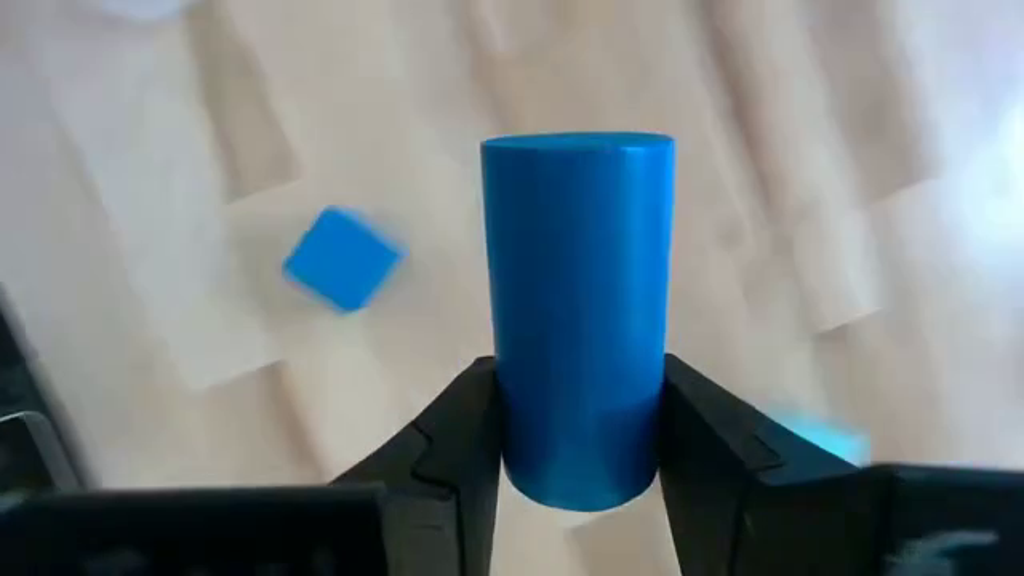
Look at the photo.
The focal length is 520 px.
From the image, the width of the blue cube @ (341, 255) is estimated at 3.7 centimetres.
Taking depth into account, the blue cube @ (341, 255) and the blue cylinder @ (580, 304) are 14.6 centimetres apart.
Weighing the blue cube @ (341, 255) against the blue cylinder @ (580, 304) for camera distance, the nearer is the blue cylinder.
